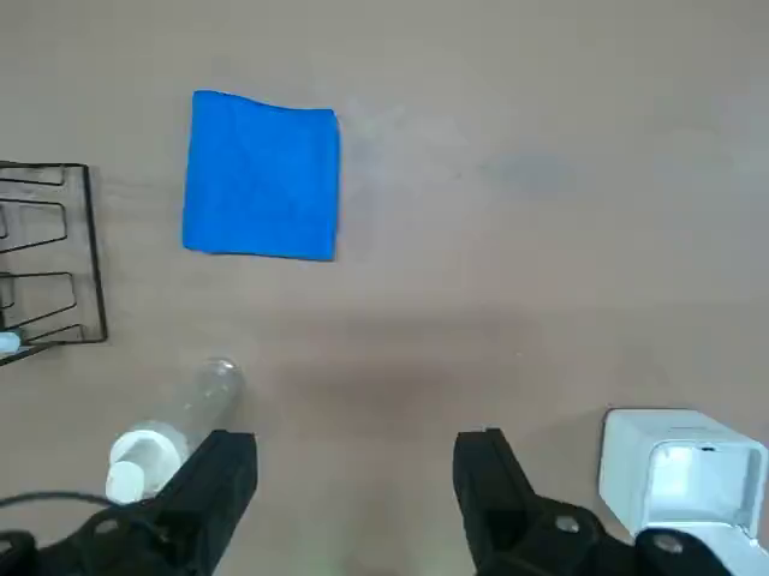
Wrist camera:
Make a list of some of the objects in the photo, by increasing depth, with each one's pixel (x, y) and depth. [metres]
white plastic container: [147, 456], 0.398 m
blue cloth: [262, 179], 0.562 m
black wire rack: [52, 292], 0.604 m
white plastic container: [681, 471], 0.622 m

